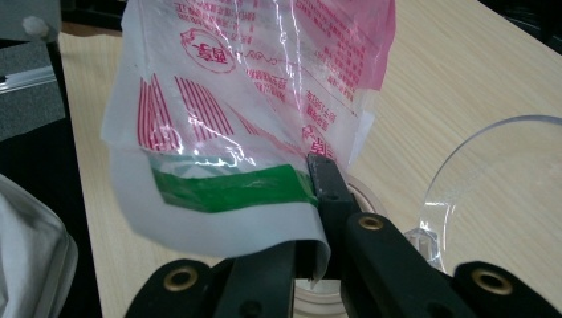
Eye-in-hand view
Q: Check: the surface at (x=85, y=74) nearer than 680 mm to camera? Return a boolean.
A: True
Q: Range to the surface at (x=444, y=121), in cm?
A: Around 31.7 cm
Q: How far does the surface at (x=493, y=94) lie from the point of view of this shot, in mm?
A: Around 343 mm
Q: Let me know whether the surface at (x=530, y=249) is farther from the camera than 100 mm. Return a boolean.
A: True
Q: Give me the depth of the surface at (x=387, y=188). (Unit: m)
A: Around 0.270 m
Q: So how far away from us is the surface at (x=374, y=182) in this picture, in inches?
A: Around 10.7 in
